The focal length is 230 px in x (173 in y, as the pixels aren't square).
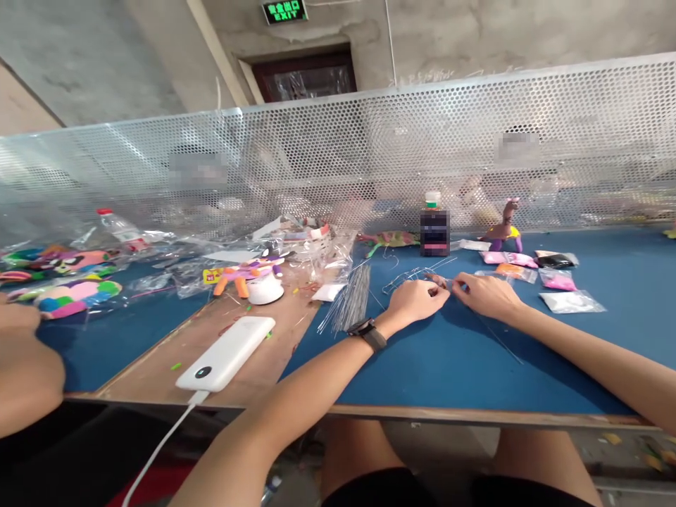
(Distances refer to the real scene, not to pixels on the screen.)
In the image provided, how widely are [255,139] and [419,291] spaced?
26.31 inches

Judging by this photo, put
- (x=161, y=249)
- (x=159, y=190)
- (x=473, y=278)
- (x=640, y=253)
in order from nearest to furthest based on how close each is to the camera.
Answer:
(x=473, y=278) < (x=640, y=253) < (x=161, y=249) < (x=159, y=190)

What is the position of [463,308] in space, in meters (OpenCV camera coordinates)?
(0.230, 0.135, 0.382)

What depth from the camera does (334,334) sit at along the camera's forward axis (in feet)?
1.389

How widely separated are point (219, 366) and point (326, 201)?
570mm

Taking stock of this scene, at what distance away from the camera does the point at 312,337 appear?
434 mm

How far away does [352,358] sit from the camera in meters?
0.312

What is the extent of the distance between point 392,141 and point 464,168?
0.685 ft

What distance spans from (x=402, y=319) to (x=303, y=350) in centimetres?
18.4

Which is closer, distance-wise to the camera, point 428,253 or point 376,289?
point 376,289

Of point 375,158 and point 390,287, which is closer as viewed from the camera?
point 390,287

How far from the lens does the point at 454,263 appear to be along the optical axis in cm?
52.6

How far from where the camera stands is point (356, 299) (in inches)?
19.41

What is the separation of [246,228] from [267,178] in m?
0.289

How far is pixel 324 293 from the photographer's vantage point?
0.507 metres

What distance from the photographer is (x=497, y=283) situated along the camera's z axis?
0.337 m

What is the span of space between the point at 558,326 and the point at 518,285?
7.00 inches

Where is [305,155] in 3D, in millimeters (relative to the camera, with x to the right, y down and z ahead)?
(-80, -355, 663)

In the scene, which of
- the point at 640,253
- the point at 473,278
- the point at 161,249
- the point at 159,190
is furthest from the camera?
the point at 159,190

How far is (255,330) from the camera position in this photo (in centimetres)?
45.7

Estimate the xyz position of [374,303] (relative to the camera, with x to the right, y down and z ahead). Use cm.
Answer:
(7.8, 13.8, 47.2)

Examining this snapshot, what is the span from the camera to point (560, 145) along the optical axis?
0.445m

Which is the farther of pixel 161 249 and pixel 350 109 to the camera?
pixel 161 249
